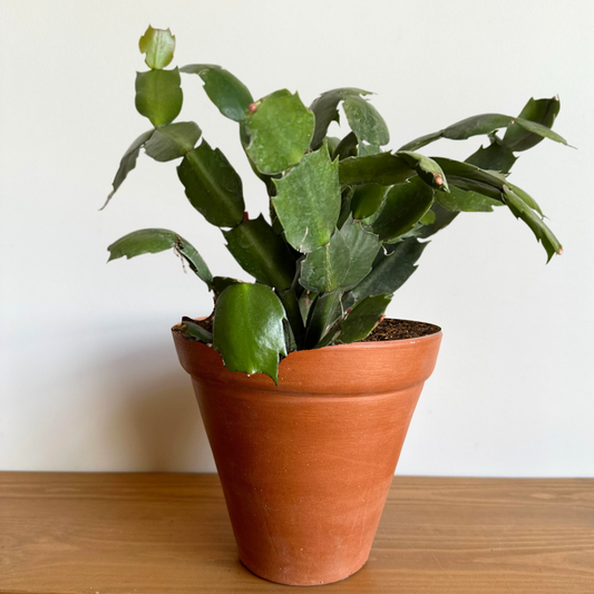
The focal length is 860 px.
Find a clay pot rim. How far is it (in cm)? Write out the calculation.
Position in the image: (339, 347)
Opposite edges: (172, 331), (439, 336)
Apparent size = √((439 − 172)² + (336 − 331)²) = 267 px
Actual size ≈ 12.9 cm
Distance from the camera = focal length × actual size ÷ apparent size = 860 × 12.9 ÷ 267 = 41.6 cm
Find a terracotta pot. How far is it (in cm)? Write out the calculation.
Position in the image: (310, 450)
Opposite edges: (263, 575), (348, 346)
Apparent size = √((348 − 263)² + (575 − 346)²) = 244 px
Actual size ≈ 12.2 cm
Distance from the camera = focal length × actual size ÷ apparent size = 860 × 12.2 ÷ 244 = 43.0 cm
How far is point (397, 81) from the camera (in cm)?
59.7
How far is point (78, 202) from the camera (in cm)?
60.5
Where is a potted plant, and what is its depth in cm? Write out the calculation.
Position in the image: (315, 299)
Opposite edges: (298, 584), (324, 94)
Apparent size = √((324 − 298)² + (584 − 94)²) = 491 px
Actual size ≈ 23.7 cm
Distance from the camera = focal length × actual size ÷ apparent size = 860 × 23.7 ÷ 491 = 41.5 cm
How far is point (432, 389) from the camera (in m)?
0.61
